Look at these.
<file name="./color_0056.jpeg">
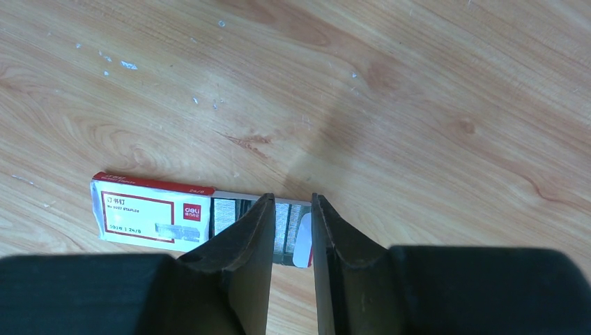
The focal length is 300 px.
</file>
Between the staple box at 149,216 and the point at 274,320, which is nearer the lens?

staple box at 149,216

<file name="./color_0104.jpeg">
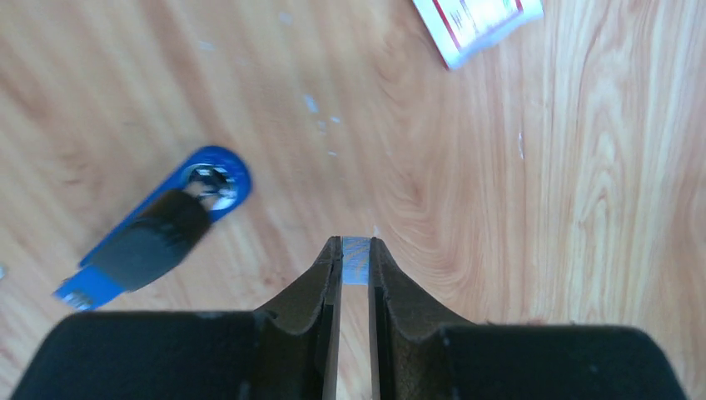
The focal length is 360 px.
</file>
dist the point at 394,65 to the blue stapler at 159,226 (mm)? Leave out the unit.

120

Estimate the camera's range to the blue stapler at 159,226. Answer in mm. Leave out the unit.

145

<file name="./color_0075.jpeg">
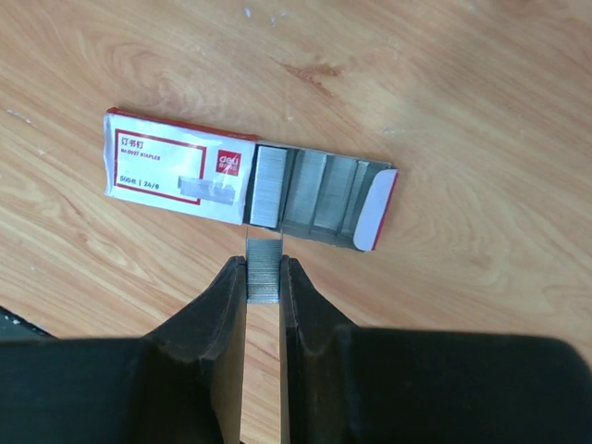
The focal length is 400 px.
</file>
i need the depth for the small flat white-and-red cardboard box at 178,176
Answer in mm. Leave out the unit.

171

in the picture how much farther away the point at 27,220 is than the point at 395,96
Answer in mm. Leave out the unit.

37

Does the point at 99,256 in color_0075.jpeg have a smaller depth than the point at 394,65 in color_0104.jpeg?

No

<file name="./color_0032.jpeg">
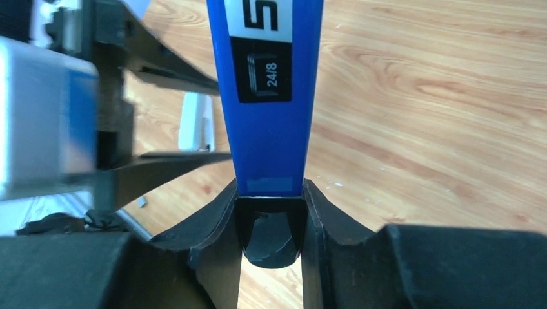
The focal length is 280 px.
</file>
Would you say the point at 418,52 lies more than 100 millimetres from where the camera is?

Yes

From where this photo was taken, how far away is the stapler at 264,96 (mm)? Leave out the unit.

89

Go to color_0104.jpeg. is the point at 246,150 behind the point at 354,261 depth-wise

Yes

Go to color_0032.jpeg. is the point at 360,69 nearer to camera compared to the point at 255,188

No

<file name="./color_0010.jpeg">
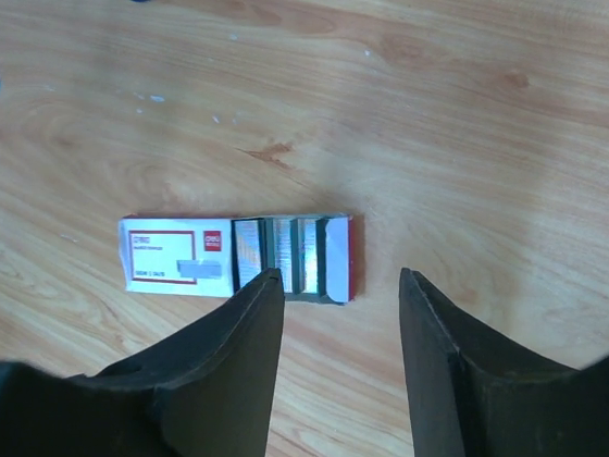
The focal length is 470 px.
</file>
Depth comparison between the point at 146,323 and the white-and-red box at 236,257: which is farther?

point at 146,323

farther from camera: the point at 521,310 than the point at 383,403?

No

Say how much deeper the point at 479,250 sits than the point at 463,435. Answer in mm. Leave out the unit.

125

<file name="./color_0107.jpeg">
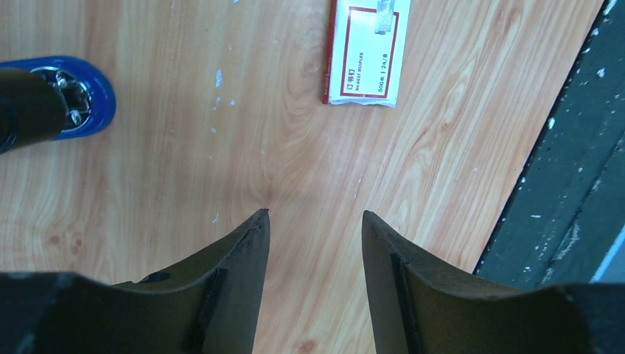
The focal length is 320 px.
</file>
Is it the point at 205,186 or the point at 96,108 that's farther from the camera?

point at 205,186

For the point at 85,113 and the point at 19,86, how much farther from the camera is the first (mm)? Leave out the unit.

42

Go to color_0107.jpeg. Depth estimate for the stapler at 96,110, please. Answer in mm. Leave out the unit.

148

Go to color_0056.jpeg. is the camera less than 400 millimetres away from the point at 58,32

Yes

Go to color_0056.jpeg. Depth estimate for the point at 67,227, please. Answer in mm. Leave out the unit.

189

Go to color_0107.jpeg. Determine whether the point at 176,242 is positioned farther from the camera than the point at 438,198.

No

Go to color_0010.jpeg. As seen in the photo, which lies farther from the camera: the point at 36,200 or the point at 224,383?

point at 36,200

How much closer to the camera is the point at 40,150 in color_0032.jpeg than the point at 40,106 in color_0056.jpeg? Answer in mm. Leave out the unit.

57

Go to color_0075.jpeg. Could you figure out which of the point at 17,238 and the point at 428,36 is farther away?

point at 17,238

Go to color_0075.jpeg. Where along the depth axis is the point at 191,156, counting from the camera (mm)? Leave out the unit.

168

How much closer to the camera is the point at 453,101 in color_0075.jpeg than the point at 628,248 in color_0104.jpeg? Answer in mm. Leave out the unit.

32

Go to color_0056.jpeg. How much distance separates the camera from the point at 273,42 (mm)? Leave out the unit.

145

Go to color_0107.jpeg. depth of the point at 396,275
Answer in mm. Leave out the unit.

86

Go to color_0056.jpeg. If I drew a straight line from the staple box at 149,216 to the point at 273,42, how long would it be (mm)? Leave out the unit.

116

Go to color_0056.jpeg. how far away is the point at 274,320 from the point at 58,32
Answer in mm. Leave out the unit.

209

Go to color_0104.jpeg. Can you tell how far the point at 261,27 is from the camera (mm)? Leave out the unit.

157

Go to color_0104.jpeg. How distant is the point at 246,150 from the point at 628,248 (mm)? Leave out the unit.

213

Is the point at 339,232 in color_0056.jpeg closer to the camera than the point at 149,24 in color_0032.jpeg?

Yes

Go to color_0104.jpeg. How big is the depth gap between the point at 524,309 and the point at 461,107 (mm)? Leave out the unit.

62

